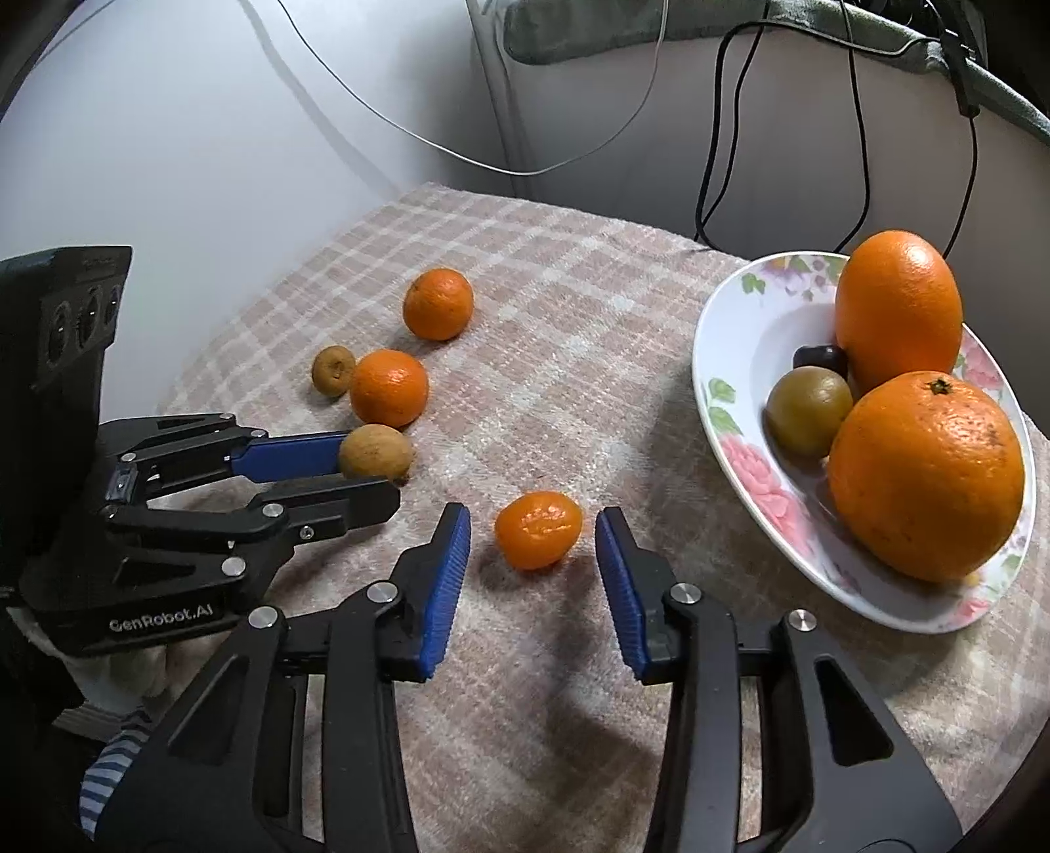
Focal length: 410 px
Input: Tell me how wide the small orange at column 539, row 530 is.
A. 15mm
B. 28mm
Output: B
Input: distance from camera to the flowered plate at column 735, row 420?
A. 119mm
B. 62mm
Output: A
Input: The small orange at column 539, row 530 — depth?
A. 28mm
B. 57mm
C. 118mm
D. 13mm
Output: C
